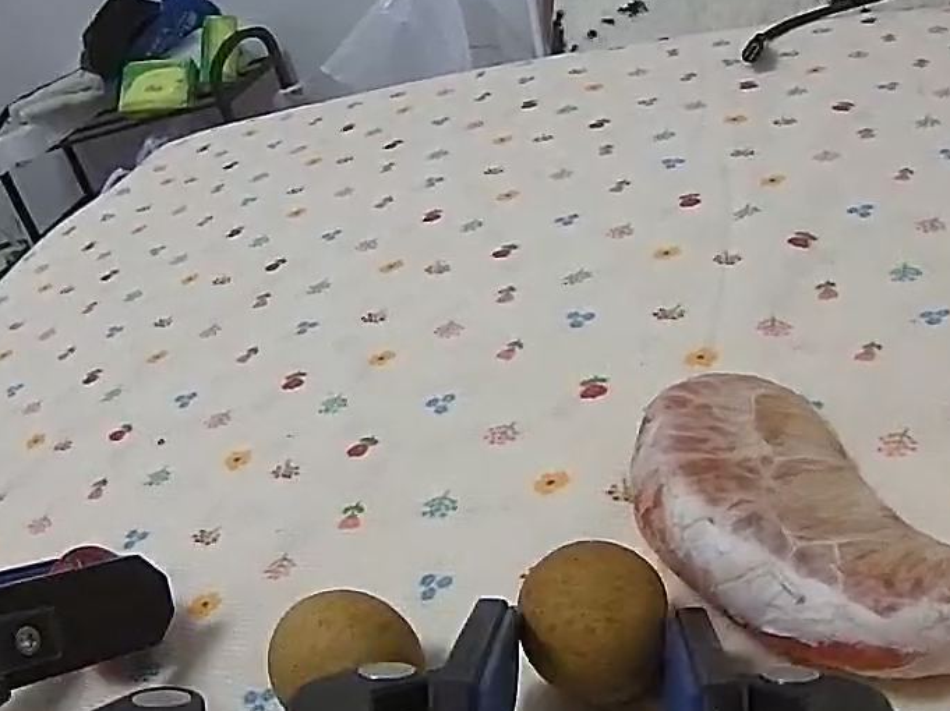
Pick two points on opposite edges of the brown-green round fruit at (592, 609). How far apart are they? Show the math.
Real span ~ 2.2 cm
Endpoints: (581, 701), (601, 542)
Apparent span = sqrt((601 - 581)**2 + (701 - 542)**2) = 160 px
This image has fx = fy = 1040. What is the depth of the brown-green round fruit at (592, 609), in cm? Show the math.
Depth = focal length * real span / apparent span = 1040 * 2.2 / 160 = 14.3 cm
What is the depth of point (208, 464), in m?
0.254
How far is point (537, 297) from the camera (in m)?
0.280
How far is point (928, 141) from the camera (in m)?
0.300
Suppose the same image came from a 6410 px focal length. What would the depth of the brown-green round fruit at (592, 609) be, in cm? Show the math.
Depth = focal length * real span / apparent span = 6410 * 2.2 / 160 = 88.1 cm
